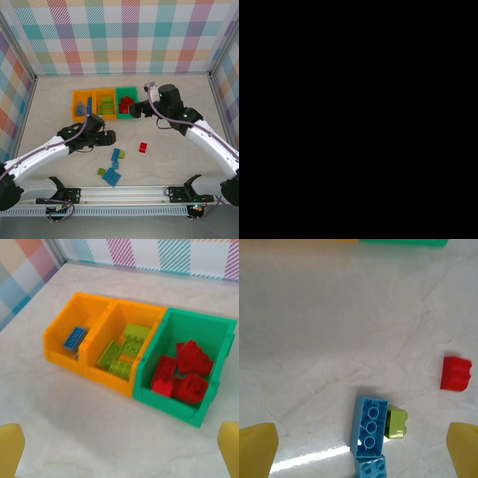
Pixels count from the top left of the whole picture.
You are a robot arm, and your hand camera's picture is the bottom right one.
**Question:** Sideways adjustment for the blue brick seen at <370, 426>? Give it in cm.
**Answer:** Maybe 1.1 cm to the right.

**Question:** What's the approach-axis offset to the blue brick seen at <370, 426> from the fingertips? Give it in cm.
**Answer:** Approximately 9.6 cm.

